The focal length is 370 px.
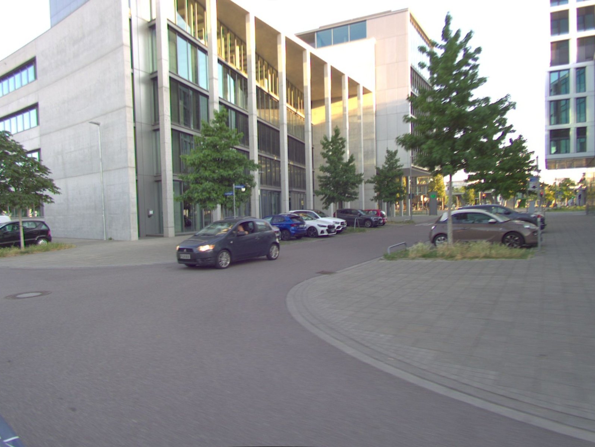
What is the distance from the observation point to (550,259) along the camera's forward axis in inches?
398

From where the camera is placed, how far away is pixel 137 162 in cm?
2443

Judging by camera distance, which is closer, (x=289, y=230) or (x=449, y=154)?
(x=449, y=154)

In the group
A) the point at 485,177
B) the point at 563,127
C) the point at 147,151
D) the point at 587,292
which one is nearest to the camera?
the point at 587,292

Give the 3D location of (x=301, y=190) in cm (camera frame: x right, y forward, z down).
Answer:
(38, 4637, -399)

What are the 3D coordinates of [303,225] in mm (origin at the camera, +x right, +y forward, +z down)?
(302, 21842, 133)

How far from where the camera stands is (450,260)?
36.2 feet

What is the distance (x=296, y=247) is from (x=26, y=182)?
521 inches

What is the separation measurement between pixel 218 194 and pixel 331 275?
8.64 meters

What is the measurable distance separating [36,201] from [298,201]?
4241 cm

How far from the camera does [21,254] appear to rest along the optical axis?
16.6 m

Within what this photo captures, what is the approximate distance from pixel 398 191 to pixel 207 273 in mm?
31699

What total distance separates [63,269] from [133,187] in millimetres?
10062

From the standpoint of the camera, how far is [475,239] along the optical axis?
45.8 feet

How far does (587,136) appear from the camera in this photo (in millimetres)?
45351

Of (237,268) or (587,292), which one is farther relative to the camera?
(237,268)

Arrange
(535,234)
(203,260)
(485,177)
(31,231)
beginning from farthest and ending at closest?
(485,177), (31,231), (535,234), (203,260)

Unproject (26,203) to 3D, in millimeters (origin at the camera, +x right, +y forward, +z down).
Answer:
(-12700, 16639, -904)

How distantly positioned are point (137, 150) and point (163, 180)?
10.1 feet

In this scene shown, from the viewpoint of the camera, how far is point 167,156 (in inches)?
927

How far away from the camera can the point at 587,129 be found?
45.5 m

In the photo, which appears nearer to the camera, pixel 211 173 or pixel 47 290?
pixel 47 290

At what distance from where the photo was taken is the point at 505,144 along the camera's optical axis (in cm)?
1129
